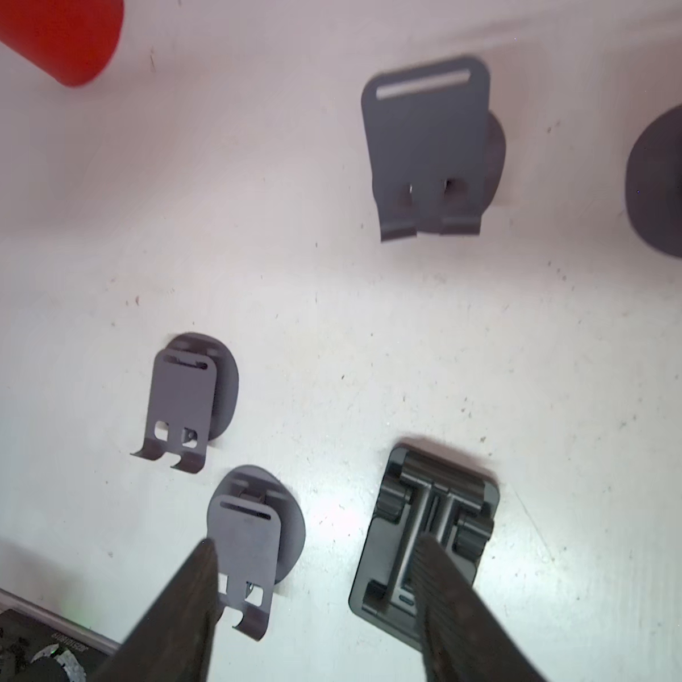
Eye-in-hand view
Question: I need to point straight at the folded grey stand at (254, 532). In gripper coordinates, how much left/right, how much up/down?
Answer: 2.0 in left / 6.2 in down.

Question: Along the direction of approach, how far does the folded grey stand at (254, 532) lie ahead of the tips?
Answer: 5.1 in.

